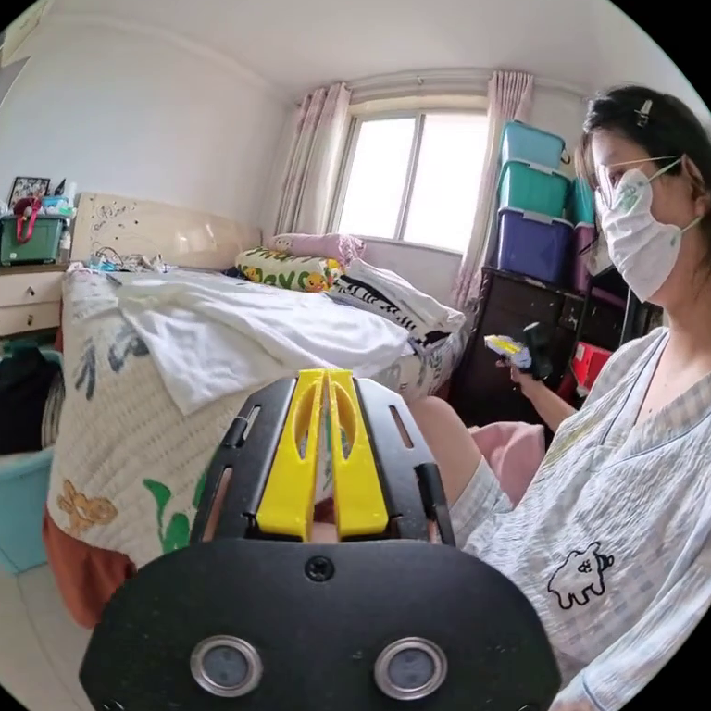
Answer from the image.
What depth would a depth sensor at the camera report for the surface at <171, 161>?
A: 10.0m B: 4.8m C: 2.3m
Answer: C
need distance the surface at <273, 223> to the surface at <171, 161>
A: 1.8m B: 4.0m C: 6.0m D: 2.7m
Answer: A
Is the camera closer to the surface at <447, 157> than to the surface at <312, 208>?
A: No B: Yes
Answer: B
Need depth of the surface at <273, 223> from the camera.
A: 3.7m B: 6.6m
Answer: A
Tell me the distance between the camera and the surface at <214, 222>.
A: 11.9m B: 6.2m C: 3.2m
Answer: C
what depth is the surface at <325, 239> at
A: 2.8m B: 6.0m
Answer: A
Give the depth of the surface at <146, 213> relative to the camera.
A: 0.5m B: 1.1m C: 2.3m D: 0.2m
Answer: C
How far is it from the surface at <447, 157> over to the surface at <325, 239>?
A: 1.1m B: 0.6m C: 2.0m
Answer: C
